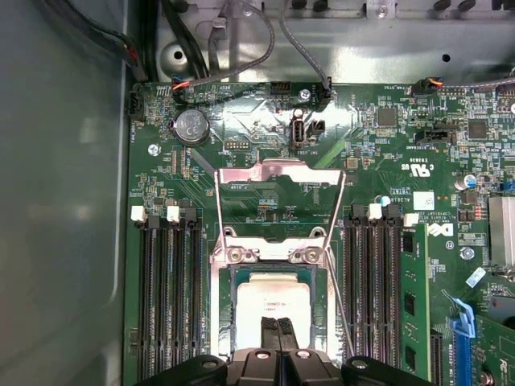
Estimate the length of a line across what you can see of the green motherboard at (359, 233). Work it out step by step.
True span: about 22.5 cm
Endpoints: (127, 233), (490, 234)
Span in the image = sqrt((490 - 127)^2 + (234 - 233)^2) = 363 px
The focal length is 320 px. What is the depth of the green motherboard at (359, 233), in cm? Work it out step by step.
Distance = focal length * true span / span in the image = 320 * 22.5 / 363 = 19.8 cm
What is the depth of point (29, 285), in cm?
11.7
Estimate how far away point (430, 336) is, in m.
0.183
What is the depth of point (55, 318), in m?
0.133
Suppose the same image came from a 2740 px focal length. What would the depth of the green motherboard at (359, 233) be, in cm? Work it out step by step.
Distance = focal length * true span / span in the image = 2740 * 22.5 / 363 = 169.8 cm
